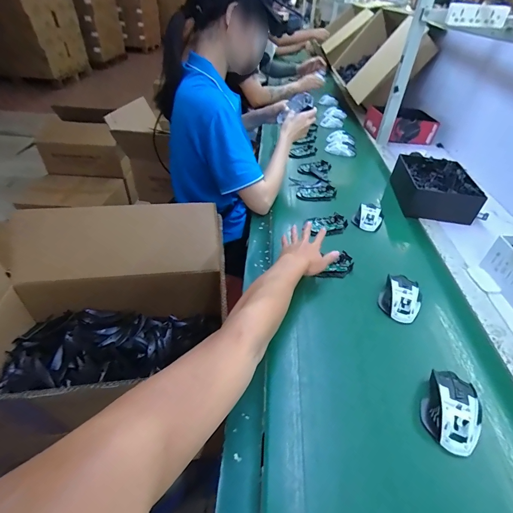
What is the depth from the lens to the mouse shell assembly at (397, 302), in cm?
60.7
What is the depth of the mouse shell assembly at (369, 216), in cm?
81.5
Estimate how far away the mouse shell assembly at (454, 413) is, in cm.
44.9
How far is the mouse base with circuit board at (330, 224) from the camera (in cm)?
79.6
